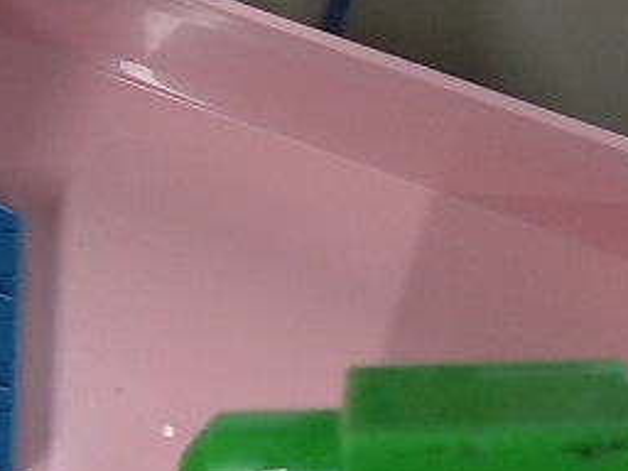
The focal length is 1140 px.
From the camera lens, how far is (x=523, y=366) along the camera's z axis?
155mm

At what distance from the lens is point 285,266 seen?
413 millimetres

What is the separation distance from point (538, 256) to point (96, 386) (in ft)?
0.54

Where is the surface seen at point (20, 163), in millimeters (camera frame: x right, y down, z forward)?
(-110, -27, 428)

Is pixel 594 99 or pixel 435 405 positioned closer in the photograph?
pixel 435 405

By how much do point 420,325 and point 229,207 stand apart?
0.08 metres

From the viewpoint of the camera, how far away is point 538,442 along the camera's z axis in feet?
0.42

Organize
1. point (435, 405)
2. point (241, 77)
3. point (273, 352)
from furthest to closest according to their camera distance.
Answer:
point (273, 352) > point (241, 77) > point (435, 405)

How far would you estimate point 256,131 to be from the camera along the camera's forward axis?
422 mm

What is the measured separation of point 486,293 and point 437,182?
0.141ft

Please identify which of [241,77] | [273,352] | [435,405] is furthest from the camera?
[273,352]

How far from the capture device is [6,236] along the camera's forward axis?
40.7 cm

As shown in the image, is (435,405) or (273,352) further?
(273,352)

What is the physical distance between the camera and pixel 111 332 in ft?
1.36

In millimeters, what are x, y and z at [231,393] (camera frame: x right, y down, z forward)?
(-29, 56, 407)

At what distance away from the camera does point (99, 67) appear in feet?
1.41

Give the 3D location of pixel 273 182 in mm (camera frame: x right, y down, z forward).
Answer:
(-15, -19, 418)

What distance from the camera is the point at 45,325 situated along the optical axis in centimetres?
41.8

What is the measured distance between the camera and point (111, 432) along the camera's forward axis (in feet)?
1.34

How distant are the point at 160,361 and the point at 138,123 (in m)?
0.09

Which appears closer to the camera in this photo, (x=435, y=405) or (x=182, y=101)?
(x=435, y=405)

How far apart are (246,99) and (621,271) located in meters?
0.14

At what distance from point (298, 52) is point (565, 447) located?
22.3 cm
